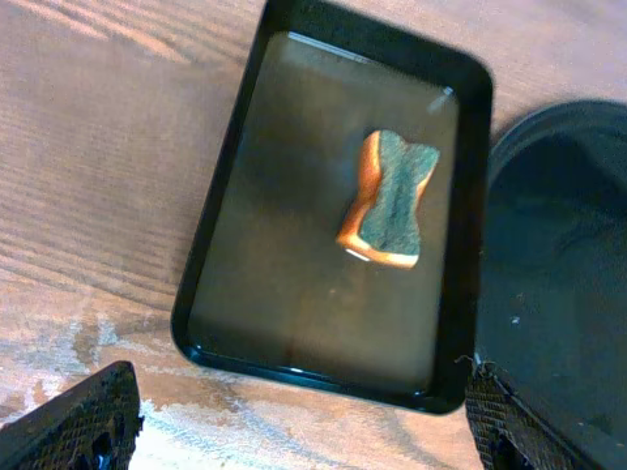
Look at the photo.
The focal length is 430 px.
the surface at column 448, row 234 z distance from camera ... 0.328 m
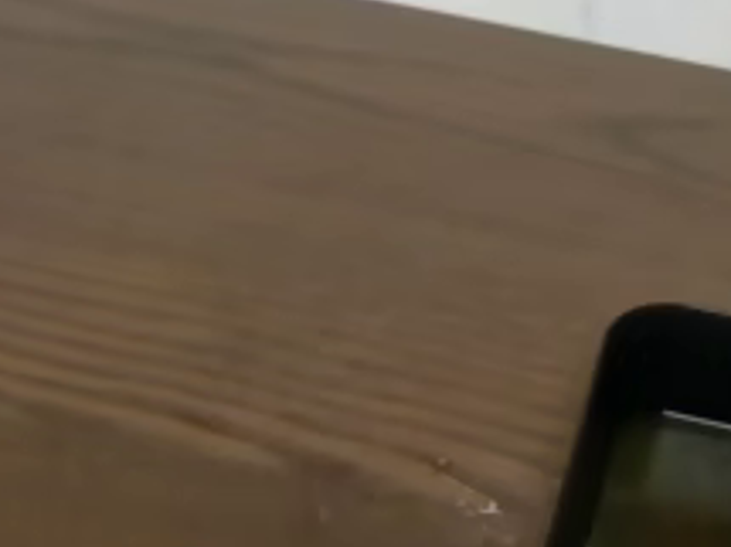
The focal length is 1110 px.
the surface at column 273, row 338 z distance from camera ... 0.382 m
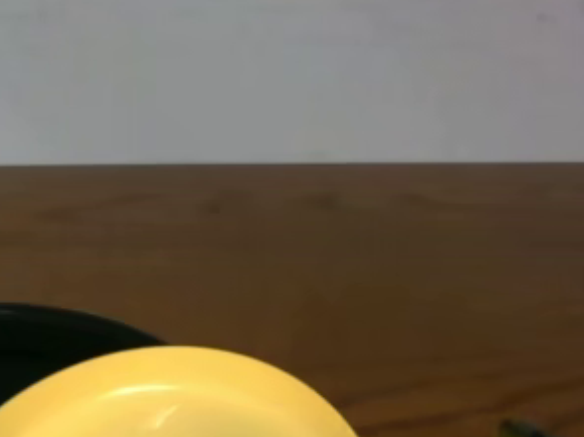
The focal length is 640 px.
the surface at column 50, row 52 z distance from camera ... 0.540 m
